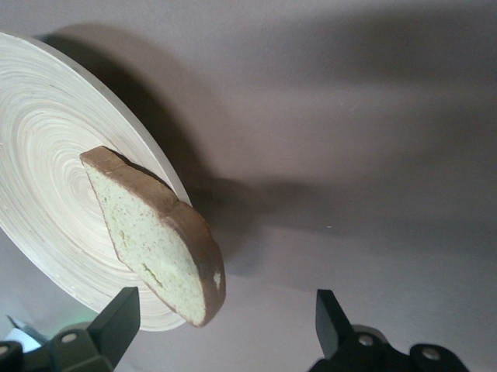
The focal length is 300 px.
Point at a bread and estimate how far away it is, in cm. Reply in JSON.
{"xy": [163, 239], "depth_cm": 19.6}
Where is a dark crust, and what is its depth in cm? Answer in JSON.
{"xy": [176, 215], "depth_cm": 18.7}
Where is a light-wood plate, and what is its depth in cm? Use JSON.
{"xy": [59, 112], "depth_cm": 24.4}
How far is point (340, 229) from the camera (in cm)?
20.3
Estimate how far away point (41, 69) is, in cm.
20.3
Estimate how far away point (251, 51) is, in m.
0.171
